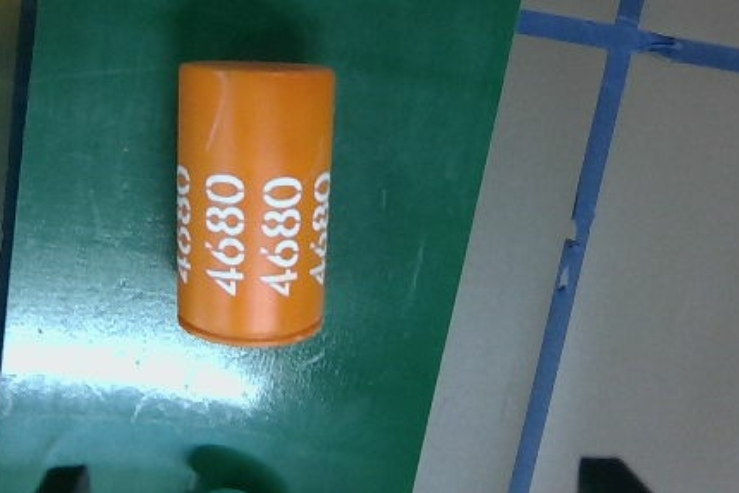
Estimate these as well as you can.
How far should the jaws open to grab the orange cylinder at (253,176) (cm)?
4.5 cm
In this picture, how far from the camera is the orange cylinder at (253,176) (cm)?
22.1 cm
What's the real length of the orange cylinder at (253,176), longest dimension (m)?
0.081 m
